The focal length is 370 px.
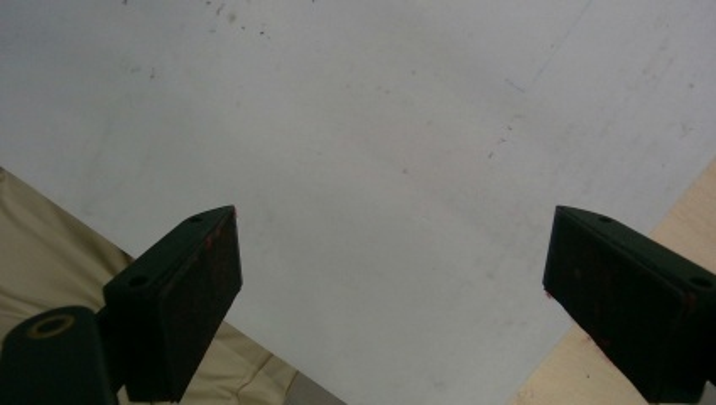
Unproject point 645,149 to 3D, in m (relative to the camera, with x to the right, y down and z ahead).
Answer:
(0.179, -0.033, 0.226)

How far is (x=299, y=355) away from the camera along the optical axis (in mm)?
263

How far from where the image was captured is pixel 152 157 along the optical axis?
0.253 m

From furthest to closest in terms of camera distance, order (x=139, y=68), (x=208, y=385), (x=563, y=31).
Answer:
(x=208, y=385), (x=139, y=68), (x=563, y=31)

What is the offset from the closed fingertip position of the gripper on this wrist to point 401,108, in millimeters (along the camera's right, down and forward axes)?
(19, -66, 123)

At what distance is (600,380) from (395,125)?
0.234m

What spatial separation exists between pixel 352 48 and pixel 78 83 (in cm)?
19.0

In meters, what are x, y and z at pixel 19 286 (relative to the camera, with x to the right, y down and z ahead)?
(-0.343, 0.085, 0.371)

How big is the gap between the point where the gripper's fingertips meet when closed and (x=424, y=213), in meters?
0.134

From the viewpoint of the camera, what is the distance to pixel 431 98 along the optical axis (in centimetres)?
23.3

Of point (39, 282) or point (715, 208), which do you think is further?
point (39, 282)

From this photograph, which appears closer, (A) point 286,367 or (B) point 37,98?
(B) point 37,98

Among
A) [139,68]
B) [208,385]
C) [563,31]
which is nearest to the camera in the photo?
[563,31]

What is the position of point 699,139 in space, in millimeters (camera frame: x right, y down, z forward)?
(209, -38, 222)

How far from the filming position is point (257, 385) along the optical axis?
38.4cm

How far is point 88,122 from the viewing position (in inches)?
9.97

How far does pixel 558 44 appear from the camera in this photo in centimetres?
22.3

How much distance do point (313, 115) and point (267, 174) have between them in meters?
0.050

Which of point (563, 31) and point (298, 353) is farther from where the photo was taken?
point (298, 353)

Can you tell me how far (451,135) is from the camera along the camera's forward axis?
0.769 feet

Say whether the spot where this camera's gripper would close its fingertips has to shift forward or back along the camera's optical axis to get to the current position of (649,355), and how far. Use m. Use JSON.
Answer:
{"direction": "back", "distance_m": 0.045}

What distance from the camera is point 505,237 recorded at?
239 mm

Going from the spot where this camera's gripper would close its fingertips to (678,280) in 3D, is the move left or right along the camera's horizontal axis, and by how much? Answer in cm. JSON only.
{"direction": "right", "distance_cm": 4.6}

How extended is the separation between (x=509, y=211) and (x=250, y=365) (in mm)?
295

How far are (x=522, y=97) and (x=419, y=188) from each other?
85 mm

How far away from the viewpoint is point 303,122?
241mm

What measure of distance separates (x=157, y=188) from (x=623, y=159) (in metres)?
0.307
